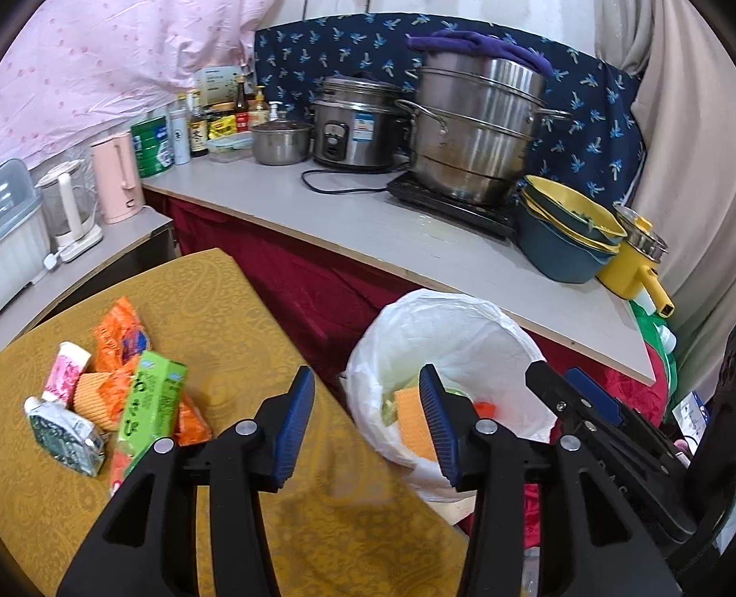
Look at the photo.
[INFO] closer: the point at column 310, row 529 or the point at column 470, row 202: the point at column 310, row 529
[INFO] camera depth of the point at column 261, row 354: 0.318 m
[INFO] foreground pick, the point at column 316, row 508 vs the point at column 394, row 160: the point at column 316, row 508
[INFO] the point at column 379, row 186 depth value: 0.673 m
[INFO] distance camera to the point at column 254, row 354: 0.316 m
